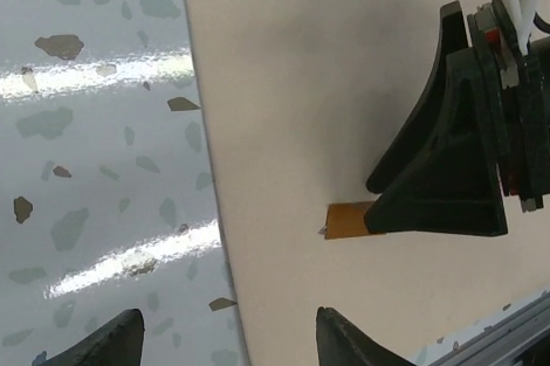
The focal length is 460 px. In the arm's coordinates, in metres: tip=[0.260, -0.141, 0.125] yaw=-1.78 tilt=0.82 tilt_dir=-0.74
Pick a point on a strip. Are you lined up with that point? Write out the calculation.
Strip: pixel (345, 221)
Where the gripper would land if lowered straight down: (135, 253)
Gap right in the image ~ 0.145 m
Gap up in the image ~ 0.010 m
Image right, in the arm's axes = (cos(yaw), sin(yaw)) = (cos(-1.78), sin(-1.78)) = (-0.208, -0.978)
Image up, in the arm's axes = (-sin(yaw), cos(yaw)) = (0.978, -0.208)
Move = gap right * image right + gap up * image up = 0.145 * (-0.208, -0.978) + 0.010 * (0.978, -0.208) = (-0.020, -0.144) m
Target = tip + move = (0.260, -0.141) + (-0.020, -0.144) = (0.240, -0.285) m
Distance to move = sqrt((-0.020)**2 + (-0.144)**2) = 0.145 m
Lined up (within 0.02 m)? 0.145 >= 0.02, so no
